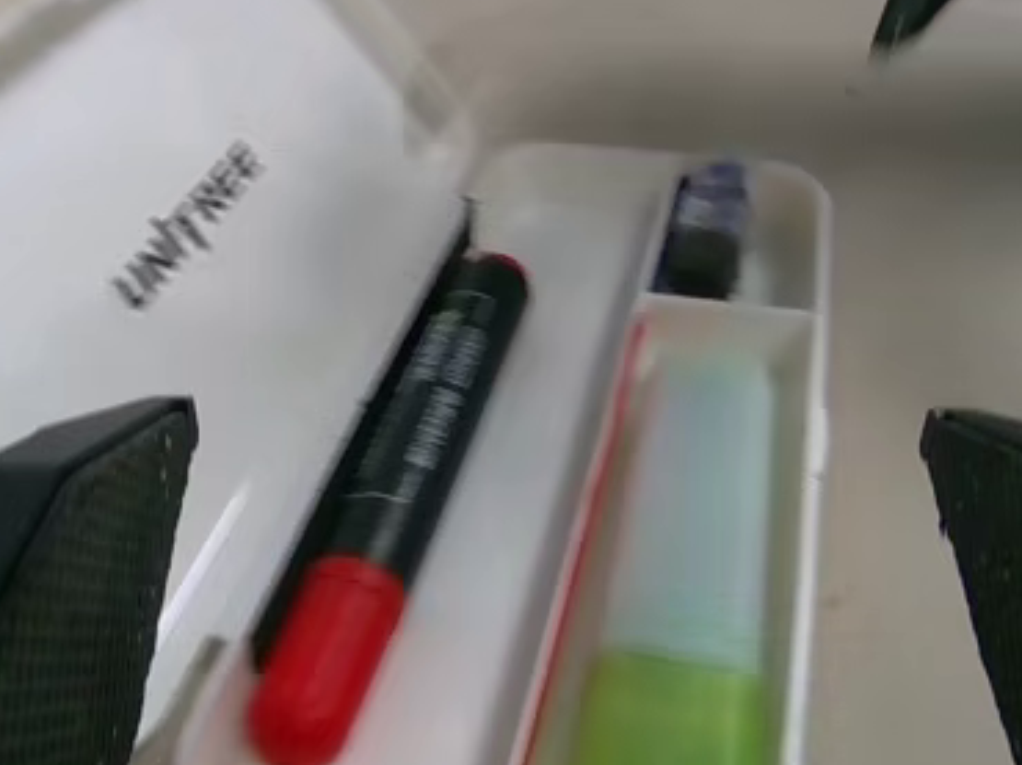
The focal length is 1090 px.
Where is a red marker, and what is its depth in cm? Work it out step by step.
Location: (354, 586)
Edge pixels: (347, 494), (433, 531)
Size in the image = √((433 - 347)² + (531 - 494)²) = 94 px
Actual size ≈ 1.6 cm
Distance = focal length × actual size / size in the image = 1090 × 1.6 / 94 = 18.6 cm
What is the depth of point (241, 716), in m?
0.162
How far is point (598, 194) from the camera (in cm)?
27.4
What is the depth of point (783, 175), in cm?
26.1
